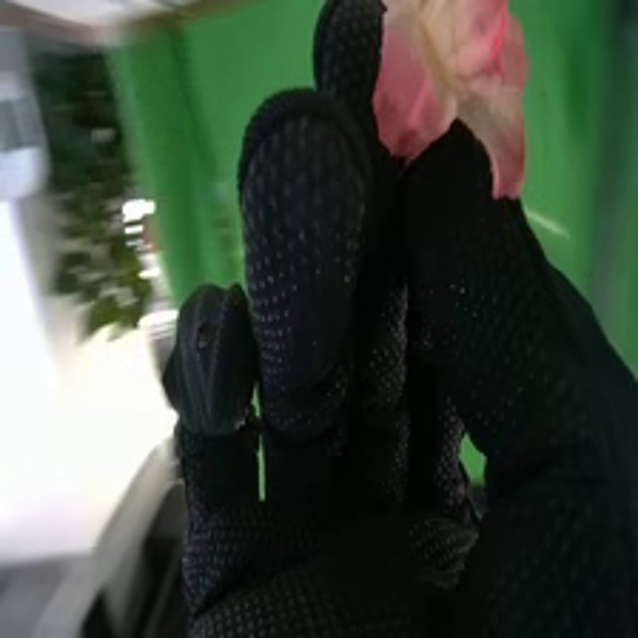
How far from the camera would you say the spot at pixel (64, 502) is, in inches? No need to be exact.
Roughly 98 in.
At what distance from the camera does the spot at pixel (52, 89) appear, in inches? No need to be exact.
Roughly 89 in.
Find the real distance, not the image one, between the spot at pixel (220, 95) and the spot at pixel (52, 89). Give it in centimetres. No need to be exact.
Roughly 195 cm.
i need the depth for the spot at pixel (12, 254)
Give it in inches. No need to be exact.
Roughly 84 in.
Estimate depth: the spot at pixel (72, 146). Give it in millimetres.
Roughly 2340 mm.
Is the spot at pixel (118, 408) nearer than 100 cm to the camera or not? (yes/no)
No.
